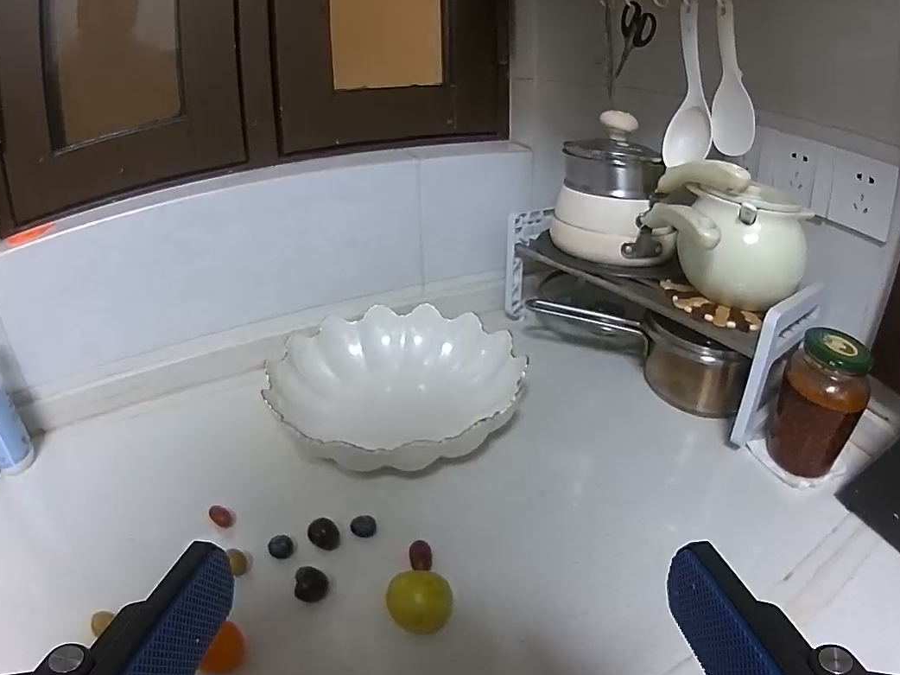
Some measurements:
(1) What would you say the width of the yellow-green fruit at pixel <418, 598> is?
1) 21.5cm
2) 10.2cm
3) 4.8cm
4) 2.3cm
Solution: 3
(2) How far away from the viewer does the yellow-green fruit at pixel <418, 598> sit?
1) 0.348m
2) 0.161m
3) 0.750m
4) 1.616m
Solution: 1
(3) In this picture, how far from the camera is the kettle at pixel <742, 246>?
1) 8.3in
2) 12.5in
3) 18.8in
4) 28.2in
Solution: 3
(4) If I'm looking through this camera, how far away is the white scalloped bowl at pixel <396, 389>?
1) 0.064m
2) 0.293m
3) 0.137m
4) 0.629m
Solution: 4
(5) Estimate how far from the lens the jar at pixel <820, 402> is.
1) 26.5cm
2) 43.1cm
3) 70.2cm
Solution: 2
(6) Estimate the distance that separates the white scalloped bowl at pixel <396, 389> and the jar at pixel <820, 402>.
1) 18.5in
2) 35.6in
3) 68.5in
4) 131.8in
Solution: 1
